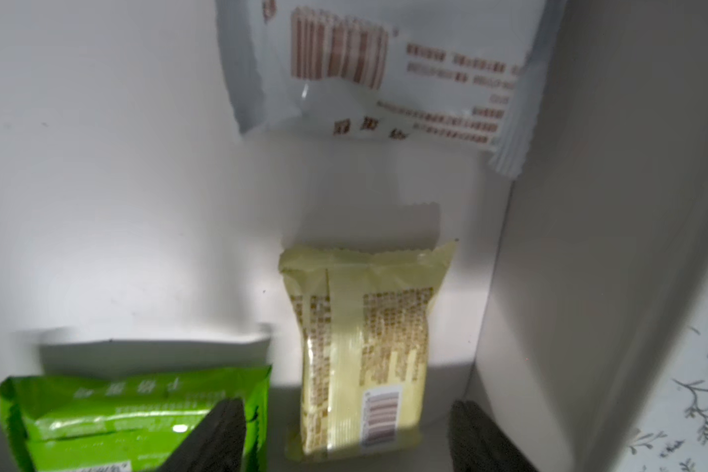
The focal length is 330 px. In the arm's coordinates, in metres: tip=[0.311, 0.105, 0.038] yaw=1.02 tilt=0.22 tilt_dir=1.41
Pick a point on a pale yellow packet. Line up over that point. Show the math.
Pale yellow packet: pixel (363, 337)
Where the gripper would land: (344, 377)
Gap right in the picture ≈ 0.007 m
Gap up in the picture ≈ 0.013 m
Picture right, in the arm's axes = (cos(yaw), sin(yaw)) = (cos(1.02), sin(1.02)) = (0.523, 0.852)
Picture up, in the arm's axes = (-sin(yaw), cos(yaw)) = (-0.852, 0.523)
Move = gap right × picture right + gap up × picture up = 0.007 × (0.523, 0.852) + 0.013 × (-0.852, 0.523) = (-0.007, 0.013) m
New position = tip + move = (0.311, 0.105) + (-0.007, 0.013) = (0.304, 0.118) m
Length of the move = √((-0.007)² + 0.013²) = 0.015 m
Already lined up (within 0.02 m)? 0.015 < 0.02, so yes
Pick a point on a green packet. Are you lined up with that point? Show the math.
Green packet: pixel (121, 415)
Where the gripper would land: (344, 377)
Gap right in the picture ≈ -0.065 m
Gap up in the picture ≈ -0.003 m
Picture right, in the arm's axes = (cos(yaw), sin(yaw)) = (cos(1.02), sin(1.02)) = (0.523, 0.852)
Picture up, in the arm's axes = (-sin(yaw), cos(yaw)) = (-0.852, 0.523)
Move = gap right × picture right + gap up × picture up = -0.065 × (0.523, 0.852) + (-0.003) × (-0.852, 0.523) = (-0.031, -0.057) m
New position = tip + move = (0.311, 0.105) + (-0.031, -0.057) = (0.280, 0.048) m
Length of the move = √((-0.031)² + (-0.057)²) = 0.065 m
Lined up (within 0.02 m)? 0.065 ≥ 0.02, so no
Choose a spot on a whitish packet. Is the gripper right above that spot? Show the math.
Whitish packet: pixel (379, 52)
Where the gripper would land: (344, 377)
Gap right in the picture ≈ 0.007 m
Gap up in the picture ≈ 0.088 m
Picture right, in the arm's axes = (cos(yaw), sin(yaw)) = (cos(1.02), sin(1.02)) = (0.523, 0.852)
Picture up, in the arm's axes = (-sin(yaw), cos(yaw)) = (-0.852, 0.523)
Move = gap right × picture right + gap up × picture up = 0.007 × (0.523, 0.852) + 0.088 × (-0.852, 0.523) = (-0.071, 0.052) m
New position = tip + move = (0.311, 0.105) + (-0.071, 0.052) = (0.240, 0.157) m
Length of the move = √((-0.071)² + 0.052²) = 0.088 m
Lined up (within 0.02 m)? 0.088 ≥ 0.02, so no
